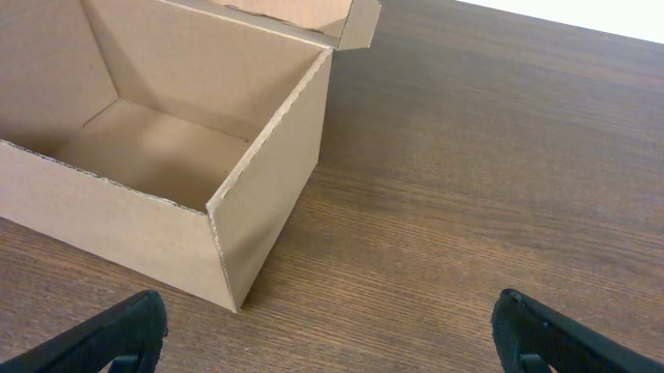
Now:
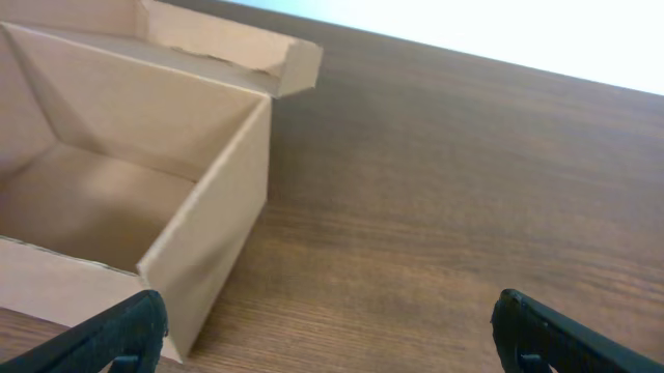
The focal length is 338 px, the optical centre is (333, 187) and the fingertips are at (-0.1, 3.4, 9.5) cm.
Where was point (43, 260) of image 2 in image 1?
[116, 195]
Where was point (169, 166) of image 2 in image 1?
[223, 124]
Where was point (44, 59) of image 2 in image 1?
[108, 11]
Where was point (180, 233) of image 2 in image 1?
[244, 178]
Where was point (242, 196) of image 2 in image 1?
[299, 149]
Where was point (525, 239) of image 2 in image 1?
[596, 218]
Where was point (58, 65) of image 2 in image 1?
[122, 18]
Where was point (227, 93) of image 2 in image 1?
[287, 46]
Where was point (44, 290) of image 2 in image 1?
[114, 229]
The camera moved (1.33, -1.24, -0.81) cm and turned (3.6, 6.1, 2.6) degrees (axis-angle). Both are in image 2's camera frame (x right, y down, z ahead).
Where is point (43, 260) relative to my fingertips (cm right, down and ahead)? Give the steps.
In image 1: (116, 195)
Lens distortion: small
Corrected for the turn = (116, 195) rotated by (-3.6, -6.1, -2.6) degrees = (61, 229)
Shift in y = 229 − 260 = -31 px
Pixels from centre = 229 − 187 = 42 px
Depth = (focal length × move down − pixels from centre × move ahead) ÷ shift = (338 × (-1.24) − 42 × (-0.81)) ÷ (-31) = (-419.12 − (-34.02)) ÷ (-31) = -385.1 ÷ (-31) = 12.4 cm
Right of the camera ≈ -10.8 cm
Down from the camera ≈ 2.7 cm
Offset = (right, down, depth) − fingertips = (-10.8, 2.7, 12.4) − (-0.1, 3.4, 9.5) = (-10.7, -0.7, 2.9) cm
Between the fingers? no
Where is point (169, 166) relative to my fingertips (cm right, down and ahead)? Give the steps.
In image 1: (223, 124)
Lens distortion: small
Corrected for the turn = (223, 124) rotated by (-3.6, -6.1, -2.6) degrees = (180, 150)
Shift in y = 150 − 166 = -16 px
Pixels from centre = 150 − 187 = -37 px
Depth = (focal length × move down − pixels from centre × move ahead) ÷ shift = (338 × (-1.24) − (-37) × (-0.81)) ÷ (-16) = (-419.12 − 29.97) ÷ (-16) = -449.09 ÷ (-16) = 28.1 cm
Right of the camera = (x − centre x) × depth ÷ focal length = (169 − 333) × 28.1 ÷ 338 = -13.6 cm
Down from the camera = (y − centre y) × depth ÷ focal length = (166 − 187) × 28.1 ÷ 338 = -1.7 cm
Offset = (right, down, depth) − fingertips = (-13.6, -1.7, 28.1) − (-0.1, 3.4, 9.5) = (-13.5, -5.1, 18.6) cm
Between the fingers? no
